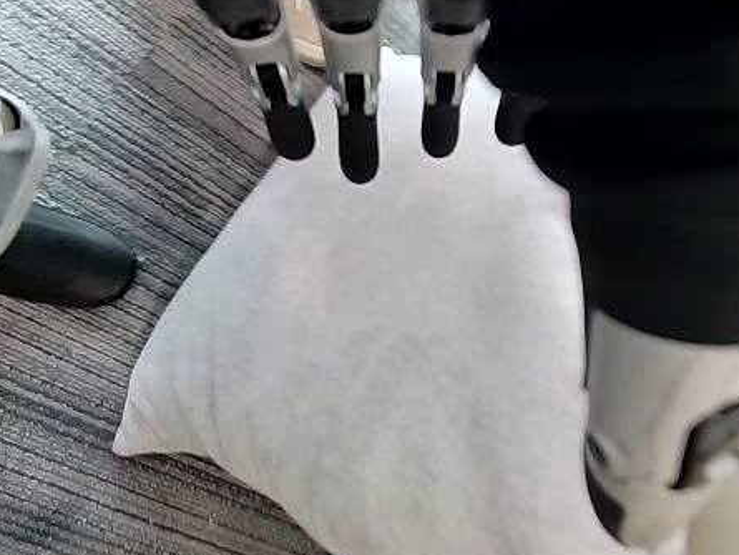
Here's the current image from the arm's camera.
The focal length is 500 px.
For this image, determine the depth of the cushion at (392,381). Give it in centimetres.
24.5 cm
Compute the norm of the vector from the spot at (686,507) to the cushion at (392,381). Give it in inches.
6.7 in
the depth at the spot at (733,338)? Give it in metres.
0.060 m
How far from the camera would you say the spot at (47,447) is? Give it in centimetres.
41.5 cm
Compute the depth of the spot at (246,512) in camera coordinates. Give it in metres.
0.465 m
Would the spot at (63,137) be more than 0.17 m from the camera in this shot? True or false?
true
